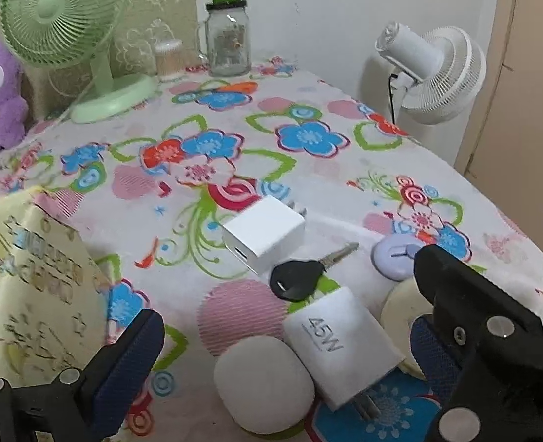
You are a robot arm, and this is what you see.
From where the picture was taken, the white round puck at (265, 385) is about 0.14 m away.
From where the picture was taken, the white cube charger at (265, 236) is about 0.20 m away.
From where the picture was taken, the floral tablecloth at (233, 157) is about 0.31 m away.
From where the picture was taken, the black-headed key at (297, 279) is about 0.20 m away.
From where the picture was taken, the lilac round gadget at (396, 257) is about 0.20 m away.
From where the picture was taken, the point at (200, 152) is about 0.32 m away.
